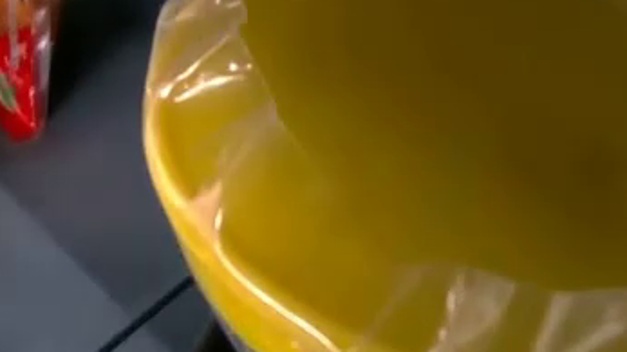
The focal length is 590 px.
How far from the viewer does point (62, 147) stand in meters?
0.390

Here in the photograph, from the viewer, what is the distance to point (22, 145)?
0.393 metres

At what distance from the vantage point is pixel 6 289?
0.324 metres

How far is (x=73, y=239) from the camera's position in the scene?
0.343m

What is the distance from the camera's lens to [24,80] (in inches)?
14.94

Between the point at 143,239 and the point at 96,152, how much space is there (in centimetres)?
7.9

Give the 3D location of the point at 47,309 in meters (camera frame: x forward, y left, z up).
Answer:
(0.314, 0.137, -0.070)

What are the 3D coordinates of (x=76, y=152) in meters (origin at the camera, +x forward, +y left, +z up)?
(0.387, 0.147, 0.013)

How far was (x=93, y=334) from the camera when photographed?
0.302m

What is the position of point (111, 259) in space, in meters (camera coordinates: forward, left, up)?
(0.332, 0.110, -0.046)

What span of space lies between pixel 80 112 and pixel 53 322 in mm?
154

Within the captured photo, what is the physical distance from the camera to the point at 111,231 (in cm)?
34.4

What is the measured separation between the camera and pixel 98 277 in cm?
32.5

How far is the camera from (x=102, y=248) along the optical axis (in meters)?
0.337

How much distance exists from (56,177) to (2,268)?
0.213 ft
